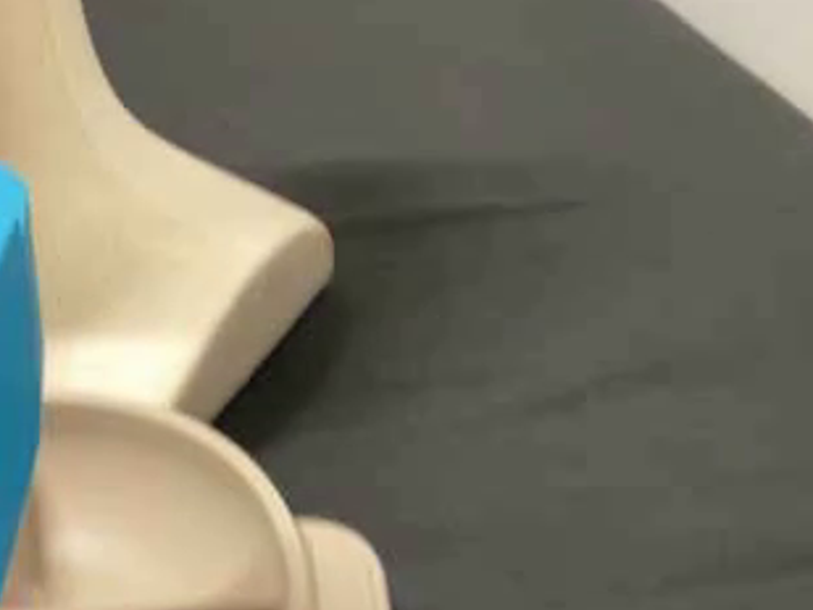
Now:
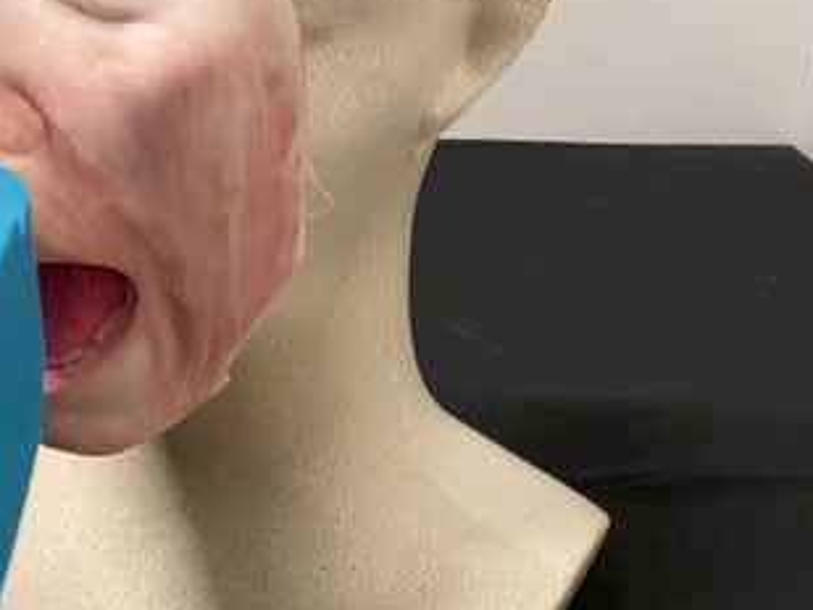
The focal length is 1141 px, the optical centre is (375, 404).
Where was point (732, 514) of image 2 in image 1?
[469, 238]
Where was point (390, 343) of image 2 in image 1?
[52, 32]
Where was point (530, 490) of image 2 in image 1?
[233, 193]
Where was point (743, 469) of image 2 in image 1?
[486, 203]
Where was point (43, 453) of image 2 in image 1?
out of view
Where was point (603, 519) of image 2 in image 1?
[313, 224]
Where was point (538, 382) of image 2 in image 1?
[304, 153]
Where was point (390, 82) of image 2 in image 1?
out of view
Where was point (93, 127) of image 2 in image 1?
out of view
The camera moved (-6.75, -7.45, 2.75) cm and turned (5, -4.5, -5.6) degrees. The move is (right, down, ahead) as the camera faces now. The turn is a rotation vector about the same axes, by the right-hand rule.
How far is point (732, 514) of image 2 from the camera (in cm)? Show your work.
Same point in image 1: (469, 238)
Lens distortion: small
Corrected for the turn = (469, 238) rotated by (-5, 4.5, 5.6) degrees = (570, 352)
Parallax in x = 570 - 732 = -162 px
Pixels from centre = 570 - 375 = 195 px
Depth = (focal length * move right - pixels from centre * move ahead) / parallax = (1141 * (-6.75) - 195 * 2.75) / (-162) = (-7701.75 - 536.25) / (-162) = -8238 / (-162) = 50.9 cm
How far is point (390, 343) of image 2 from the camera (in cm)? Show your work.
Same point in image 1: (52, 32)
Lens distortion: small
Corrected for the turn = (52, 32) rotated by (-5, 4.5, 5.6) degrees = (185, 121)
Parallax in y = 121 - 343 = -222 px
Pixels from centre = 121 - 404 = -283 px
Depth = (focal length * move down - pixels from centre * move ahead) / parallax = (1141 * (-7.45) - (-283) * 2.75) / (-222) = (-8500.45 - (-778.25)) / (-222) = -7722.2 / (-222) = 34.8 cm
